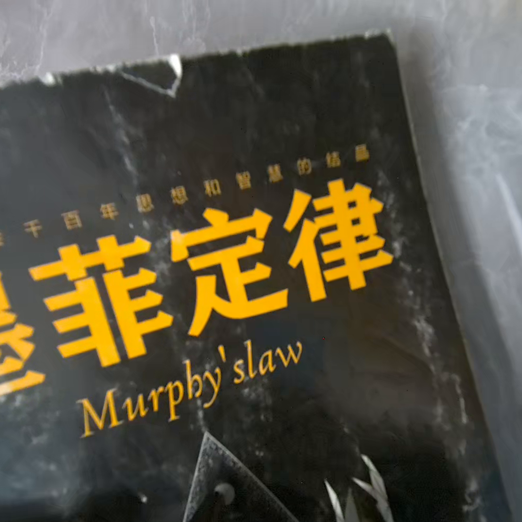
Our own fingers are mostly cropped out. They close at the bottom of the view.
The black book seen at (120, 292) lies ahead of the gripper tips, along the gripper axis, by 1.8 cm.
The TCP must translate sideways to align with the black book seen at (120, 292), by 3.9 cm left.
